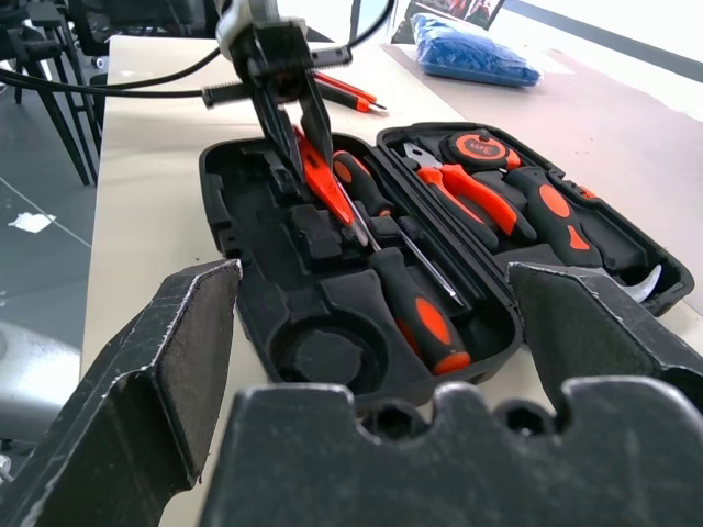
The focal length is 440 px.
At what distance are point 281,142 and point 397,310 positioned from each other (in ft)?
0.477

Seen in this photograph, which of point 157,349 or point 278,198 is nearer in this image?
point 157,349

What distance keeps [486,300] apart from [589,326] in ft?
0.604

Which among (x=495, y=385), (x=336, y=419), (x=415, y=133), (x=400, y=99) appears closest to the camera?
(x=336, y=419)

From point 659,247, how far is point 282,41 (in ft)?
0.944

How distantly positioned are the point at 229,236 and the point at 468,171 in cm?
21.2

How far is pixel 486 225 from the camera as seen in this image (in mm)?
291

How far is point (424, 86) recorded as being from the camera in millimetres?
597

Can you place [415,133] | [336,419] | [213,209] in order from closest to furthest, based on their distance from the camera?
[336,419] → [213,209] → [415,133]

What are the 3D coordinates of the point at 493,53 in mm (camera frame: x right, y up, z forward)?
(205, 287, 596)

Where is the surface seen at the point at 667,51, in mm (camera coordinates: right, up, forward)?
(551, 359, 736)

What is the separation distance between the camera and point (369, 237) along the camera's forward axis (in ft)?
0.939

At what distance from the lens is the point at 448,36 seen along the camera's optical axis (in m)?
0.594

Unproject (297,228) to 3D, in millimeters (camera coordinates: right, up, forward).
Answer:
(-31, 21, 284)

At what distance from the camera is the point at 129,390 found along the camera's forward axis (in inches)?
2.25

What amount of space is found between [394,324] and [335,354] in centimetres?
3.5

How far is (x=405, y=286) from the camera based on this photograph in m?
0.250

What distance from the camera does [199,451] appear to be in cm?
7.0

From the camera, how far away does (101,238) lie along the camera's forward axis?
0.290m

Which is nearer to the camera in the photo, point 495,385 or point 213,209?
point 495,385

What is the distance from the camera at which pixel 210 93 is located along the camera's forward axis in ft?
0.991

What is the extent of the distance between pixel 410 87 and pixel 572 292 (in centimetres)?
57.2
